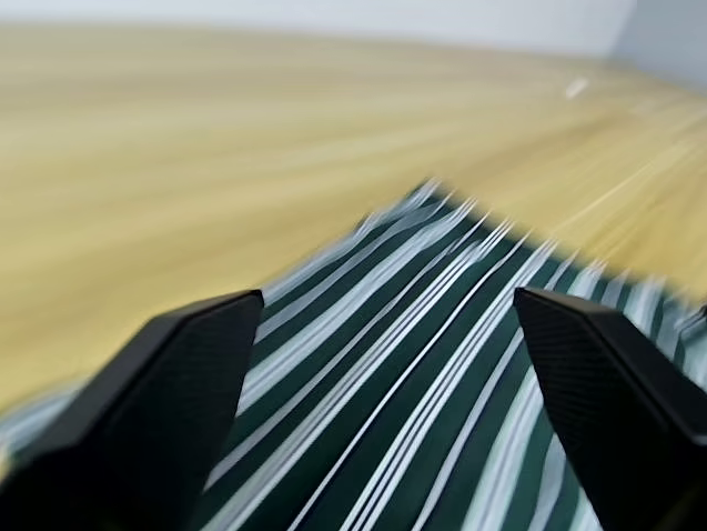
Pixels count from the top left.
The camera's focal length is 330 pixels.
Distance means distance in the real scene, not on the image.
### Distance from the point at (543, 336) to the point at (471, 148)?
approximately 35.3 cm

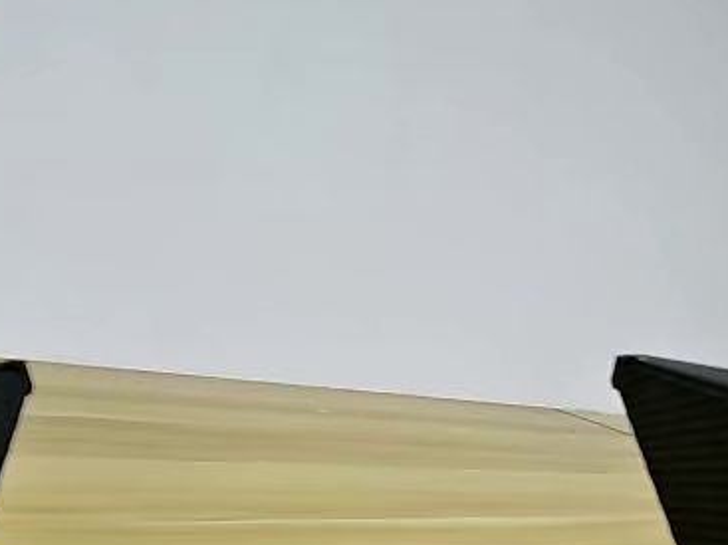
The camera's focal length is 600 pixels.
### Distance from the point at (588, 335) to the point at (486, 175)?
approximately 28.8 cm

